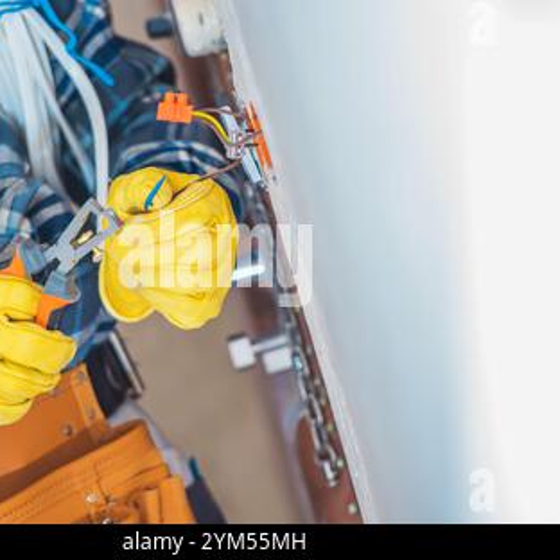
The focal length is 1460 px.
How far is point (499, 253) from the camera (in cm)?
80.5
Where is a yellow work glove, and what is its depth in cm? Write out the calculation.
Pixel: (169, 248)
Edge pixels: (164, 315), (175, 173)
Span in the image = √((175 − 164)² + (315 − 173)²) = 142 px
Physical span ≈ 10.7 cm
Depth = focal length × physical span ÷ span in the image = 1460 × 10.7 ÷ 142 = 110.0 cm
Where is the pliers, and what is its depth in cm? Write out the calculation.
Pixel: (63, 257)
Edge pixels: (36, 322), (106, 209)
Span in the image = √((106 − 36)² + (322 − 209)²) = 133 px
Physical span ≈ 10.1 cm
Depth = focal length × physical span ÷ span in the image = 1460 × 10.1 ÷ 133 = 110.9 cm
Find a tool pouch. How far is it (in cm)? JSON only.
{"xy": [52, 467], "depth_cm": 131.8}
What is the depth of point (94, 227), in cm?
112.0
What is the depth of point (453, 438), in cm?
85.4
